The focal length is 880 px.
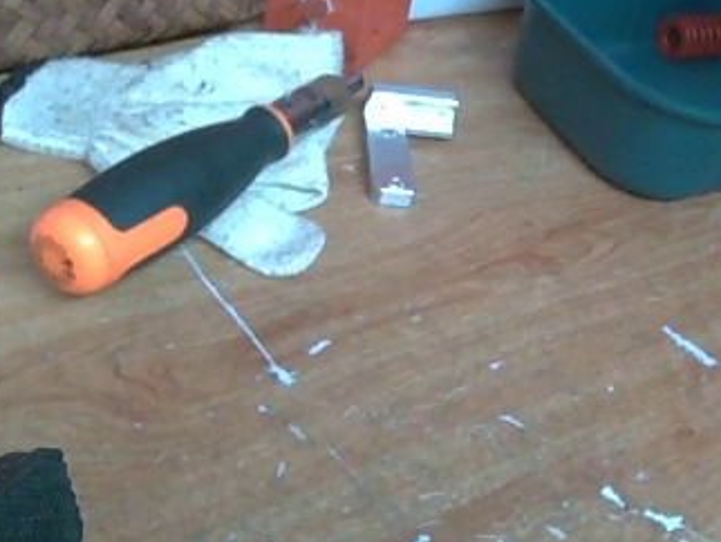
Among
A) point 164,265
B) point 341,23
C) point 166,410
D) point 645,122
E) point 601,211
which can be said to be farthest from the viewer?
point 341,23

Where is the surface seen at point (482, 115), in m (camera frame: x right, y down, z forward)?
(0.066, -0.084, 0.467)

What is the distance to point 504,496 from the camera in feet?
0.990

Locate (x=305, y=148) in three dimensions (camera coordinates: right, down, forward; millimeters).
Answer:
(-24, -56, 402)

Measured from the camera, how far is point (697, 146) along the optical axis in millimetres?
401

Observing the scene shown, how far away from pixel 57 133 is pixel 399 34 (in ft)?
0.661

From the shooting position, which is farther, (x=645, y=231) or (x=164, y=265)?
(x=645, y=231)

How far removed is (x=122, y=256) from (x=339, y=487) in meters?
0.107

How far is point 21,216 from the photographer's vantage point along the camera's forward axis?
0.362m

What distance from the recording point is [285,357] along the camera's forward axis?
1.088 ft

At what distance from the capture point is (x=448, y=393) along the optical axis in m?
0.330

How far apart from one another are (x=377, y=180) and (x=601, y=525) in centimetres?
18.0

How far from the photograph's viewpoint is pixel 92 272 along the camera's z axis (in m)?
0.309

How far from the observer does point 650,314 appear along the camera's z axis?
37.6cm

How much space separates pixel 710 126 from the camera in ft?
1.274

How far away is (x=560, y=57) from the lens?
0.433 metres

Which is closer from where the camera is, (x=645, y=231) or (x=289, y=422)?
(x=289, y=422)

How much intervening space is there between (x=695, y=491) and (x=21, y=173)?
29.5cm

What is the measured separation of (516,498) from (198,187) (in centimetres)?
16.2

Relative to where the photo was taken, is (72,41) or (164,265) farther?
(72,41)

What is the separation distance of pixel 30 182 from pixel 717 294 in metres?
0.304

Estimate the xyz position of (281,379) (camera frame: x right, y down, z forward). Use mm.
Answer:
(-27, 38, 324)

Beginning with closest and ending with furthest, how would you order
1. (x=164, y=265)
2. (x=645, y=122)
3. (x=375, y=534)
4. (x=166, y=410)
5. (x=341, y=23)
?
(x=375, y=534) < (x=166, y=410) < (x=164, y=265) < (x=645, y=122) < (x=341, y=23)
